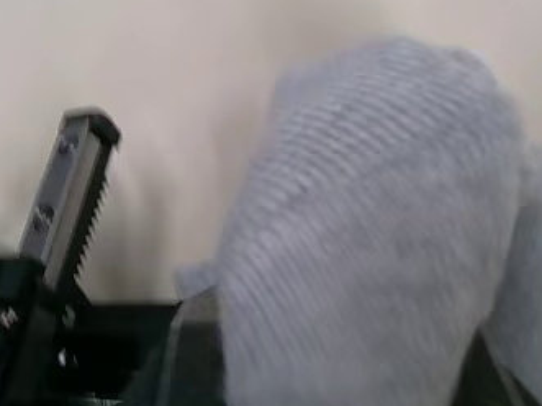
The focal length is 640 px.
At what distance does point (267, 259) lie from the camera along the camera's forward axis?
2.41 inches

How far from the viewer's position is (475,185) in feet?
0.21

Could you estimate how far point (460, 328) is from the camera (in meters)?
0.06

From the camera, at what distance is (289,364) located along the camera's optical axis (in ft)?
0.19

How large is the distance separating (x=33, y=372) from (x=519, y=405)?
0.10 m

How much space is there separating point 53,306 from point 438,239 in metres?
0.10

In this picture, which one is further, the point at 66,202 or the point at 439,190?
the point at 66,202

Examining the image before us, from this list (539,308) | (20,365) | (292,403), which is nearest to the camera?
(292,403)

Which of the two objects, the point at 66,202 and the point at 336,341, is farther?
the point at 66,202

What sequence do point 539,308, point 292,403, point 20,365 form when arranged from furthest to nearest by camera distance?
point 20,365 > point 539,308 > point 292,403

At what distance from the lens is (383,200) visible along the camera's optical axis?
6.0 cm

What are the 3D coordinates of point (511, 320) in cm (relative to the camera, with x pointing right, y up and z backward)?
(3.4, -1.7, -9.0)

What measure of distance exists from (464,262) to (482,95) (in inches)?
0.72

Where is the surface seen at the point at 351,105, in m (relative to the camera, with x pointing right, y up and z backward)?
(0.008, 0.010, -0.066)

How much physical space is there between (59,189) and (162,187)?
0.06 m

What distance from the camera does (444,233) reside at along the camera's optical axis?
0.199ft

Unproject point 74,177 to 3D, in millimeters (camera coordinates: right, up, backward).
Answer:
(-49, 6, -161)

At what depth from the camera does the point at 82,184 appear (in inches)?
6.40

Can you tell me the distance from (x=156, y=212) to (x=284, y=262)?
0.540ft

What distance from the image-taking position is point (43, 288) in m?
0.14

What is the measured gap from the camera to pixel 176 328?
0.08 metres

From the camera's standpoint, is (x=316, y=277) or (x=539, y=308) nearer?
(x=316, y=277)
